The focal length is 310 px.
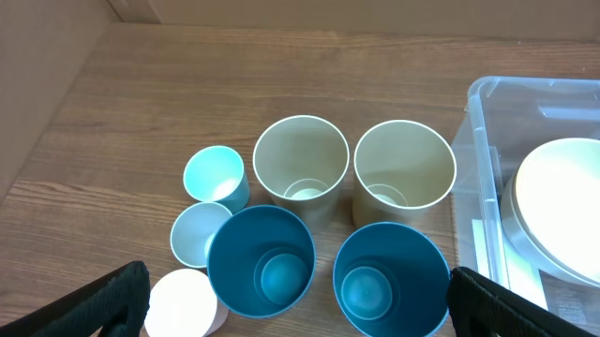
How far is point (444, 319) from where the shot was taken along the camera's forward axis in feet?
0.705

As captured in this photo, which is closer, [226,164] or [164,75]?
[226,164]

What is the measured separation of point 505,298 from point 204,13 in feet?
2.221

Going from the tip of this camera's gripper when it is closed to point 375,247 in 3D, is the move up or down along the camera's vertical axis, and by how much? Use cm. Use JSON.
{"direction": "down", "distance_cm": 4.4}

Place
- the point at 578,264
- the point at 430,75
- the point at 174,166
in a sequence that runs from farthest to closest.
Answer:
1. the point at 430,75
2. the point at 174,166
3. the point at 578,264

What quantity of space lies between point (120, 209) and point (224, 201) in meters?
0.203

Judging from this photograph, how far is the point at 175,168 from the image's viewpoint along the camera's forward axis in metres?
0.482

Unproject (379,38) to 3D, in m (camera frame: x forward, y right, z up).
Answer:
(0.568, 0.145, 0.245)

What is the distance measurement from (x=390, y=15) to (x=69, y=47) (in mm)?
599

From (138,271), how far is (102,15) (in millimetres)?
748

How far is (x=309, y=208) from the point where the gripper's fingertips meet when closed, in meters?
0.198

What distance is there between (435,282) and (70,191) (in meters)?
0.534

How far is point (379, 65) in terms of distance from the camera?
0.540m

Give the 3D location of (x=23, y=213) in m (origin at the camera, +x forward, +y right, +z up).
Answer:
(0.469, -0.432, -0.069)

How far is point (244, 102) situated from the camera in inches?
20.82

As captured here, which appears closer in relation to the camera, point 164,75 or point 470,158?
point 470,158

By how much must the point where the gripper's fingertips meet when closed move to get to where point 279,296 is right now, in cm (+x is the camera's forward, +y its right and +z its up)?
(27.4, -2.6, -12.0)

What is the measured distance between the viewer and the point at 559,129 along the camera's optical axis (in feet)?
1.266

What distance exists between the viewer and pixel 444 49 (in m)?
0.545

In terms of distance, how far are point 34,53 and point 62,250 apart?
1.099ft

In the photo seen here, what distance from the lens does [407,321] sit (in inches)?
10.82

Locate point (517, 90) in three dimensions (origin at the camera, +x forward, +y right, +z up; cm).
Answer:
(35.1, 25.2, 9.2)

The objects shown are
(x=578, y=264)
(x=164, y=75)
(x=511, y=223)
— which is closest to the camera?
(x=578, y=264)

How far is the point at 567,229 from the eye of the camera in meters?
0.328

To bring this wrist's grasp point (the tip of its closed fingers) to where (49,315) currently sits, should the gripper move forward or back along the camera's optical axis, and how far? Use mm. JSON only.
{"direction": "back", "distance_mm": 34}

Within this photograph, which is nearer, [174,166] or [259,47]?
[174,166]

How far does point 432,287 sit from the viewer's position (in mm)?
256
